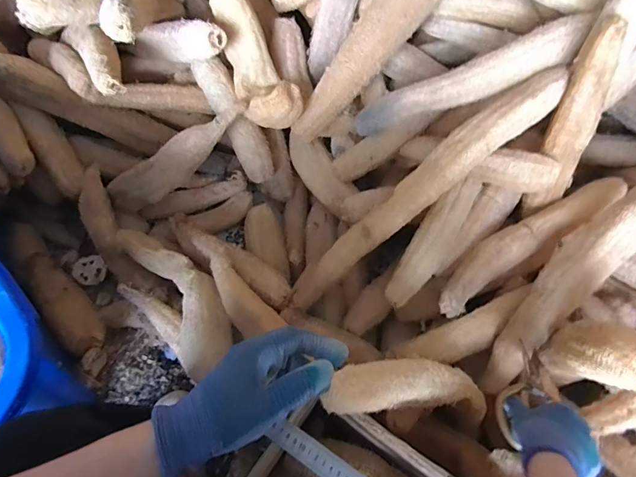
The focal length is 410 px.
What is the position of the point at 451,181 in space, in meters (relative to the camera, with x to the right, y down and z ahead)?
(0.217, -0.093, 0.674)

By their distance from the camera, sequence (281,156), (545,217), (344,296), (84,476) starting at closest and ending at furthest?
(84,476) < (545,217) < (344,296) < (281,156)

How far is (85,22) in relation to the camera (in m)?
0.817

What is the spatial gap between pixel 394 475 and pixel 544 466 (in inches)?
7.48

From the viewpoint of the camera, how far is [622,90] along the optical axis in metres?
0.773

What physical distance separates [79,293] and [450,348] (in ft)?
2.303

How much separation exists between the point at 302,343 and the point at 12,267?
0.794m

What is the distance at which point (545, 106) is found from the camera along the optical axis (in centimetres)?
64.5

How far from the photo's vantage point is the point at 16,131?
81.7 centimetres

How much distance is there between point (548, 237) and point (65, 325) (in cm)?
87.7

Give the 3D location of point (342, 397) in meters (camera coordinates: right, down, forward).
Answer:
(0.026, 0.174, 0.452)

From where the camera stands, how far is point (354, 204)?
0.764m

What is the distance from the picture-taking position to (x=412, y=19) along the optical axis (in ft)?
2.330

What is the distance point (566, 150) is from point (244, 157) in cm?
60.4

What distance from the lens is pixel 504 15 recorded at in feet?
2.582

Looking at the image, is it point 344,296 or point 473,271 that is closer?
point 473,271

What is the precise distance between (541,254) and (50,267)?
946 millimetres

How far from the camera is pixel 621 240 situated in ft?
2.028

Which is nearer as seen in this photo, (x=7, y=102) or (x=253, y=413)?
(x=253, y=413)

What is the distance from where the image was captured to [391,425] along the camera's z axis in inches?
24.63

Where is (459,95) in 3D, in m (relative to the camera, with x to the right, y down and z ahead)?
(0.240, -0.244, 0.708)

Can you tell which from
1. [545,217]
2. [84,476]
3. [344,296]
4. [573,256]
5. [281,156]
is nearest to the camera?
[84,476]
